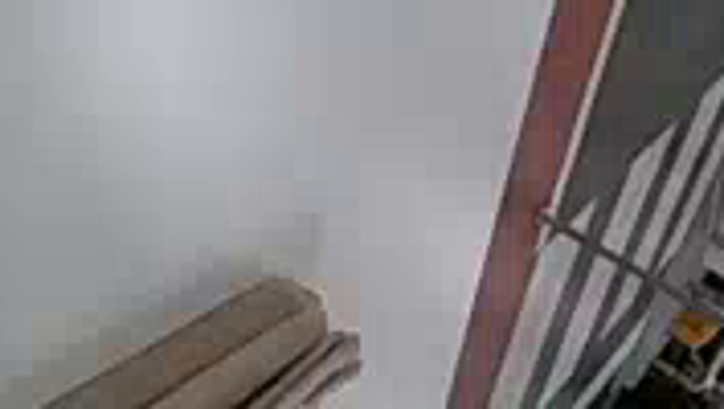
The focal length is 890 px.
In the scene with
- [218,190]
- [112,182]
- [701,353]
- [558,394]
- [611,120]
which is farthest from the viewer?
[701,353]

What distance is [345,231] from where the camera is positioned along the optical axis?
1.515 feet

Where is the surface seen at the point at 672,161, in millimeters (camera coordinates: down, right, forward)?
(-238, 1728, 4888)

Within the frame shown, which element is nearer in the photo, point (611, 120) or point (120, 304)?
point (120, 304)

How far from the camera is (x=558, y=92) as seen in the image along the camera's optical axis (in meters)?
3.029

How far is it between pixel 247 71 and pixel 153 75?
46 millimetres

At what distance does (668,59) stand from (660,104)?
0.336 metres

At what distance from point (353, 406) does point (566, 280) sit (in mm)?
3819

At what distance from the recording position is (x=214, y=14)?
0.301 metres

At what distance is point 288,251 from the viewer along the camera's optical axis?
0.422 m

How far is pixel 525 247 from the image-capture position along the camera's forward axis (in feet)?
11.595

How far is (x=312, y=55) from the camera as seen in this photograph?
0.357 metres

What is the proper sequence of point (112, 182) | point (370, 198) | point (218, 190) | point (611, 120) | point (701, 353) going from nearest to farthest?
point (112, 182)
point (218, 190)
point (370, 198)
point (611, 120)
point (701, 353)

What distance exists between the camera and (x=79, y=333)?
0.328 metres

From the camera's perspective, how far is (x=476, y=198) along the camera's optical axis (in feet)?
1.918

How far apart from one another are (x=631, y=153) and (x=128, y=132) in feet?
13.455

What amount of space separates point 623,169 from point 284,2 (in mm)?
4086

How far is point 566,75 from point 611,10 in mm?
304

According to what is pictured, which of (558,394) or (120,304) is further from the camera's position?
(558,394)

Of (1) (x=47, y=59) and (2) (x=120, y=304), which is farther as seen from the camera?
(2) (x=120, y=304)

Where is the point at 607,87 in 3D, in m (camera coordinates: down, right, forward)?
(-0.450, 0.950, 3.410)

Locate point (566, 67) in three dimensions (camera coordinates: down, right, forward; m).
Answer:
(-0.460, 0.688, 2.969)

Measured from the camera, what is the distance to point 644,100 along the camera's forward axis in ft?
12.779
